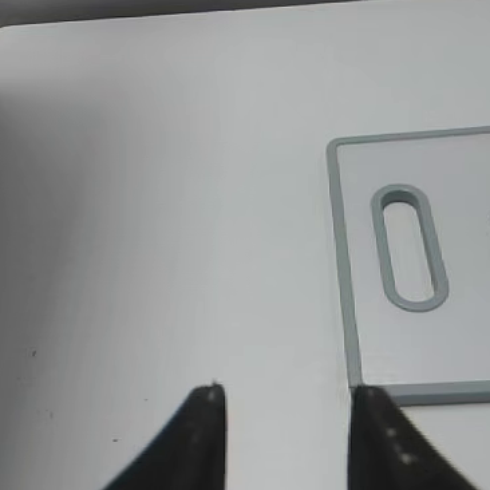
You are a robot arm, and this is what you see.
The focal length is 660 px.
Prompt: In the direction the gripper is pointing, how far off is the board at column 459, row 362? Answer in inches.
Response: 9.2 in

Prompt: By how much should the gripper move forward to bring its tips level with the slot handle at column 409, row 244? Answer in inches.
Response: 12.5 in

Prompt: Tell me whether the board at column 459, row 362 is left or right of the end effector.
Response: Right

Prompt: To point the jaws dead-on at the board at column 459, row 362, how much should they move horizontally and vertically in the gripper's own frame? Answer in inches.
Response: Right: 4.0 in and down: 4.6 in

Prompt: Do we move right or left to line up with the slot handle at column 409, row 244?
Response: Right

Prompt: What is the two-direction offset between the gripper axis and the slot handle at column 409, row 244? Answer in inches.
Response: Right: 3.4 in and down: 2.9 in

